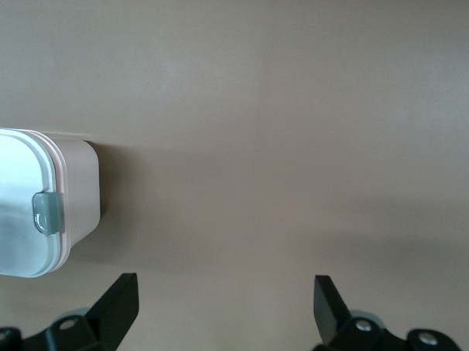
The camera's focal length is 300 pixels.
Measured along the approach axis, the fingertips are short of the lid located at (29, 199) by 28.8 cm.
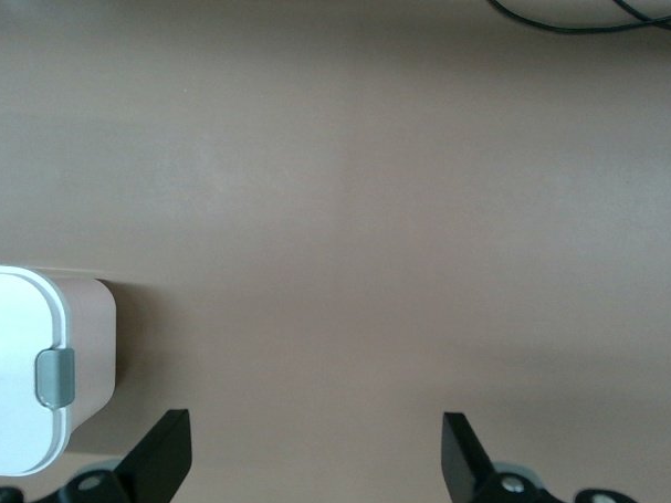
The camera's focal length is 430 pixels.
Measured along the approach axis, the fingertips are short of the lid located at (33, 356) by 28.9 cm.
